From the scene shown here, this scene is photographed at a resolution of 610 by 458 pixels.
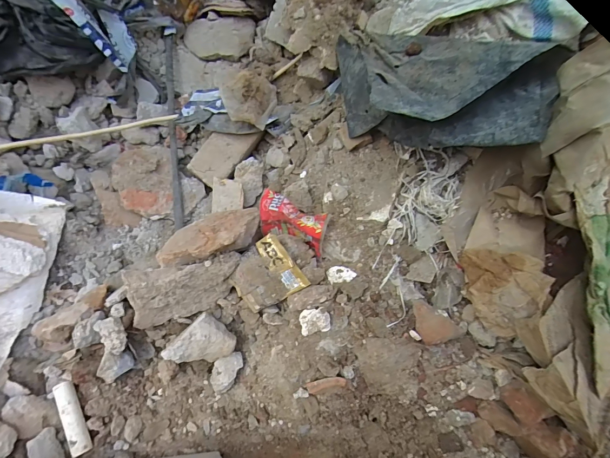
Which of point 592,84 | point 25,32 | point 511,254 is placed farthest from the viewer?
point 25,32

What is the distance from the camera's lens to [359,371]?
0.456 m

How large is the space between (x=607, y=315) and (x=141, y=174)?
0.656 metres

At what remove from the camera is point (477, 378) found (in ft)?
1.525

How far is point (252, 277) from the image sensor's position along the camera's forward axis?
451 mm

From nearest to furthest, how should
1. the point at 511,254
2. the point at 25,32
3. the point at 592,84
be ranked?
the point at 592,84 < the point at 511,254 < the point at 25,32

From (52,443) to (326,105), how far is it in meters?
0.602

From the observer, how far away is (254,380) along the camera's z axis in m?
0.480

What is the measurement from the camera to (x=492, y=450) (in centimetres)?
45.6

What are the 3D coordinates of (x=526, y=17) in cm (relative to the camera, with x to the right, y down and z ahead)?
(28.9, -27.5, 42.2)

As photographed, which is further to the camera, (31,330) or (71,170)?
(71,170)

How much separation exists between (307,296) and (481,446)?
1.060 feet

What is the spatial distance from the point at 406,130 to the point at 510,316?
0.888 ft

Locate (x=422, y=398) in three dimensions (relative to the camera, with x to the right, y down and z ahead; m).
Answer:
(0.165, 0.240, 0.459)

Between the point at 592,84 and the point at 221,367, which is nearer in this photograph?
the point at 592,84

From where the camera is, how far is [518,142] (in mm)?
322

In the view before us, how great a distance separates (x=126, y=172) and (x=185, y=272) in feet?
0.734

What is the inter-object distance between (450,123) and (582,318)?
0.273 metres

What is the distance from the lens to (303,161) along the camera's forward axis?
0.528 metres

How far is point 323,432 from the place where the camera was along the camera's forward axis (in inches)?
18.30

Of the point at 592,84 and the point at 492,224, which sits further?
the point at 492,224

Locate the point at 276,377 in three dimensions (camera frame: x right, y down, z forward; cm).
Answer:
(-4.2, 21.4, 46.8)

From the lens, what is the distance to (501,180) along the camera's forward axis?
428 millimetres
